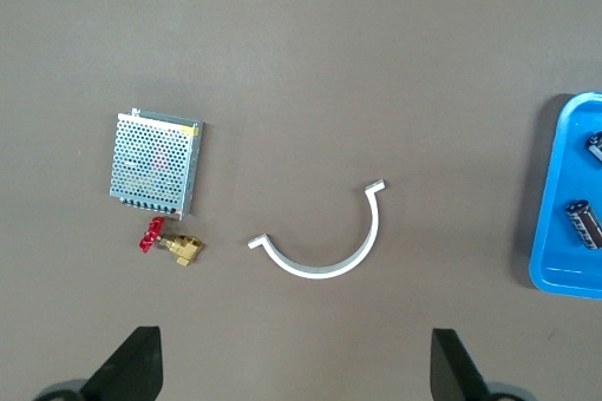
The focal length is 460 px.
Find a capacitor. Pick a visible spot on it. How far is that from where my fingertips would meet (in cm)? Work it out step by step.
Where the fingertips would meet: at (296, 353), depth ≈ 16.4 cm
Capacitor: at (578, 210), depth ≈ 58.6 cm
Ahead = object depth - fingertip depth = 58.6 - 16.4 = 42.2 cm
Right of the fingertips ≈ 33.8 cm
Down from the fingertips ≈ -2.4 cm
Distance = √(ahead² + right² + down²) = √(42.2² + 33.8² + (-2.4)²) = 54.1 cm
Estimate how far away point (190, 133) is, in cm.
57.6
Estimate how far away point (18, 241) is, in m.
0.648
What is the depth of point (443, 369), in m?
0.135
